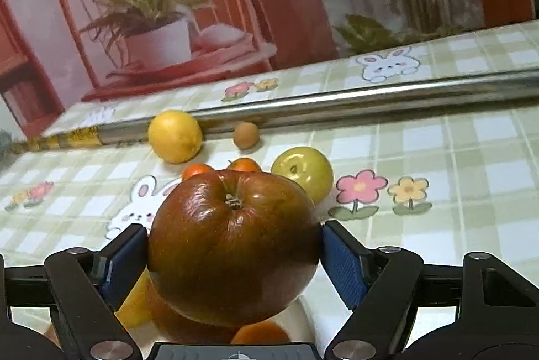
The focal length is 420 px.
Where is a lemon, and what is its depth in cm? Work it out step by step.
Location: (174, 132)
Edges: (154, 151), (196, 120)
Size in the image = sqrt((196 - 154)^2 + (151 - 120)^2) = 52 px
Physical size ≈ 5.3 cm
Depth = focal length * physical size / size in the image = 420 * 5.3 / 52 = 42.8 cm
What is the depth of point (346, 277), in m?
0.103
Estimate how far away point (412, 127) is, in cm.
34.5
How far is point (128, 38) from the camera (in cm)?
81.1
